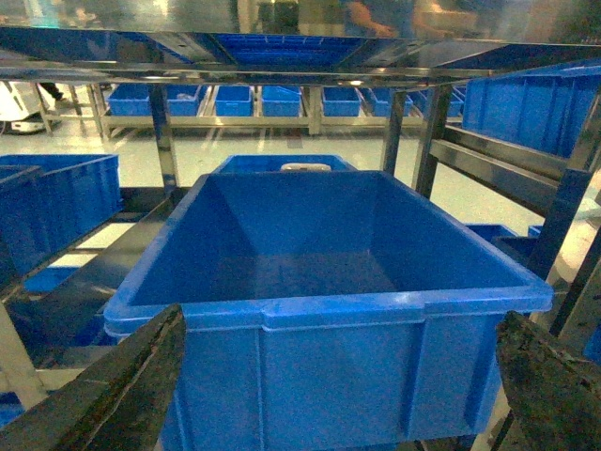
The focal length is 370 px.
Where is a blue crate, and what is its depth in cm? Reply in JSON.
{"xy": [343, 304], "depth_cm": 27.0}
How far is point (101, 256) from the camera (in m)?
0.653
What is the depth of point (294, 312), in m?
0.262
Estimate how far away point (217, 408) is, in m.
0.301
